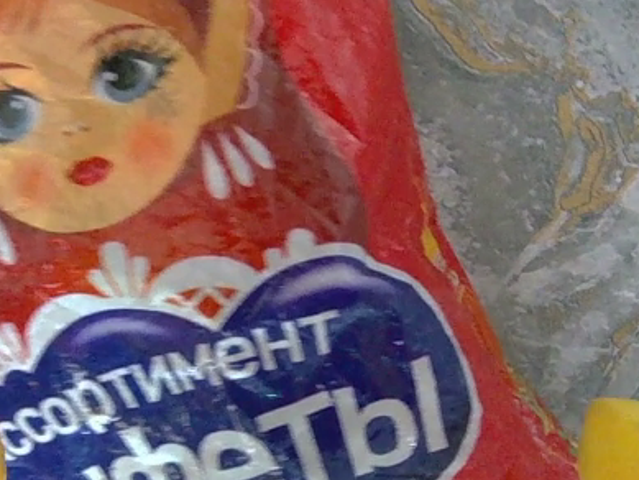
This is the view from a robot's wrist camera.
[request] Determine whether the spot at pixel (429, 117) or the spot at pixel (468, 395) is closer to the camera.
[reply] The spot at pixel (468, 395) is nearer the lens.
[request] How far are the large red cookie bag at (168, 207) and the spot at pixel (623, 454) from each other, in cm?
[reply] Best guess: 7.4 cm.
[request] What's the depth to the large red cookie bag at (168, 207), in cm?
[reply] The depth is 10.3 cm.
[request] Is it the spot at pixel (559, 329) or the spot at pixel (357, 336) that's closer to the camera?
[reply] The spot at pixel (357, 336) is nearer.
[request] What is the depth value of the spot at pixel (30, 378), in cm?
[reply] Close to 11.3 cm.
